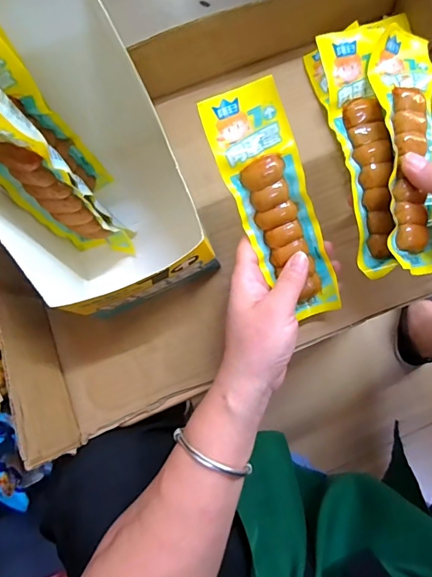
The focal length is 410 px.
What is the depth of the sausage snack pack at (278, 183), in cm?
30.7
